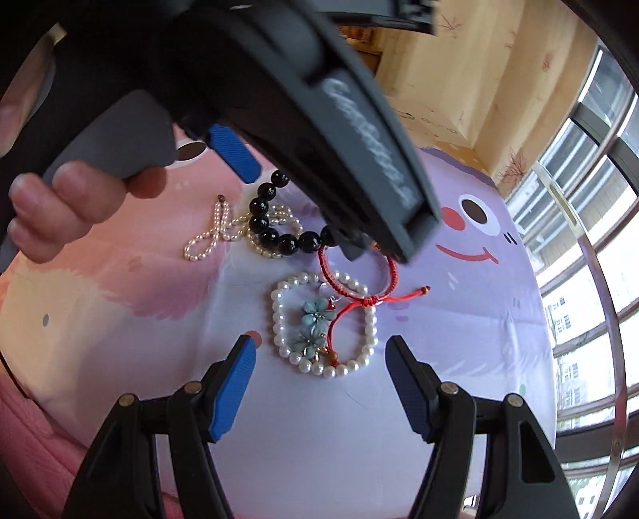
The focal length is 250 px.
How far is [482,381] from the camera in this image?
14.8 centimetres

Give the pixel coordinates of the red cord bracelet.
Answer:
(355,274)

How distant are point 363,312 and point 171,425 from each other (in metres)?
0.135

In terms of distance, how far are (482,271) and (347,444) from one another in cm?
19.5

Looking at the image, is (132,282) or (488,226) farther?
(488,226)

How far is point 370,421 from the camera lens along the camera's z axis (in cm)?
12.9

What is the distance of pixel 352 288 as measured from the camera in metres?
0.171

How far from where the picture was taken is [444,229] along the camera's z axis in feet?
0.725

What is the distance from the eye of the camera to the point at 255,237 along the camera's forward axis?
0.180m

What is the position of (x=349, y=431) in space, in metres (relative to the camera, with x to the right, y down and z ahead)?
(0.018, 0.094, 0.125)

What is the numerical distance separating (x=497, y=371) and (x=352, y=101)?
0.215 meters

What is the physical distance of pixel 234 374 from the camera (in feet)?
0.290

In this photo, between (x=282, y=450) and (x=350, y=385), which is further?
(x=350, y=385)

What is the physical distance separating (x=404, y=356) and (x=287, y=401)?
0.077 metres

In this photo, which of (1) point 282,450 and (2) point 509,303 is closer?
(1) point 282,450

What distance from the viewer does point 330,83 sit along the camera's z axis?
3.5 cm

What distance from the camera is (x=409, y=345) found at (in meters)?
0.157

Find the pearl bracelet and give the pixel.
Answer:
[323,323]

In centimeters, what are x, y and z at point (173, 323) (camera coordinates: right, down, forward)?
(-9.8, 3.3, 14.1)
